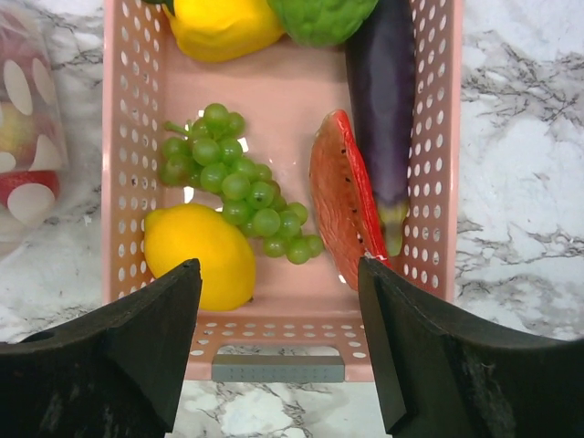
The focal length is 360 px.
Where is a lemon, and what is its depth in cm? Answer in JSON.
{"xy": [181, 233], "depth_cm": 22.9}
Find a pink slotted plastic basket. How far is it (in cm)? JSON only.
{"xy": [303, 306], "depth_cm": 29.3}
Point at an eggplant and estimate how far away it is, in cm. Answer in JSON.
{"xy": [380, 55], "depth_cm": 24.6}
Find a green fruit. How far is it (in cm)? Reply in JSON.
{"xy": [317, 23], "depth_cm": 21.2}
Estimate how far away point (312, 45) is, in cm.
23.5
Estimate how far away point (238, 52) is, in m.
0.262
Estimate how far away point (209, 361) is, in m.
0.213
